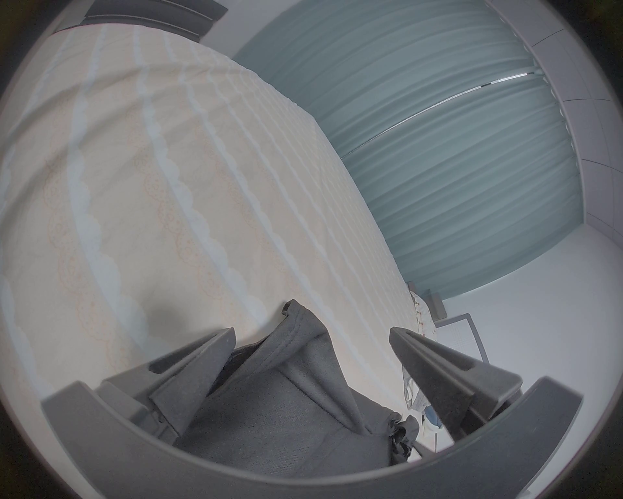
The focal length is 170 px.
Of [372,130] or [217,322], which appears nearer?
[217,322]

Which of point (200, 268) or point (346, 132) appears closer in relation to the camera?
point (200, 268)

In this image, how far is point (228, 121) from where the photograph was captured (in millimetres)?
195

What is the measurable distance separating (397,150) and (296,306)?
1.392m

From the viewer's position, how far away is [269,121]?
0.311 metres

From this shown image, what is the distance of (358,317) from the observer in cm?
28.3

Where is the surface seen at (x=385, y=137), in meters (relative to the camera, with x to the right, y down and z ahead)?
(0.564, -0.844, 1.061)

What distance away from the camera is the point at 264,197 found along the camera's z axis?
0.203 meters

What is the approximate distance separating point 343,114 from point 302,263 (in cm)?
138.9

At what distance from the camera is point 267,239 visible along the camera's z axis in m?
0.180

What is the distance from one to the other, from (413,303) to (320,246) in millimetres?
1272

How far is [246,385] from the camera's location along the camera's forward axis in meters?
0.091

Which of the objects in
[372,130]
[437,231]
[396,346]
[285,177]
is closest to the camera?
[396,346]

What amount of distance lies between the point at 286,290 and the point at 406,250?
1479mm

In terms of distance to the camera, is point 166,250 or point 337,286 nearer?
point 166,250

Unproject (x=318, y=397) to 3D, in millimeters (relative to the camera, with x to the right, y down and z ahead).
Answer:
(8, 139, 126)

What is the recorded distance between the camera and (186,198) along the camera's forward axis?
115 millimetres

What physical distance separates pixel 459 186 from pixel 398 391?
1.448 meters

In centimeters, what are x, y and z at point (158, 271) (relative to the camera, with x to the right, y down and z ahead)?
(-9.6, 1.4, 8.4)

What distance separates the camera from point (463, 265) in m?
1.235

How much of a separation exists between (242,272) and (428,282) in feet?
5.861

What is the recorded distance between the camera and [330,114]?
3.618 feet

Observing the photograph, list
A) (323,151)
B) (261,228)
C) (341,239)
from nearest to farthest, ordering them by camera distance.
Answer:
(261,228), (341,239), (323,151)
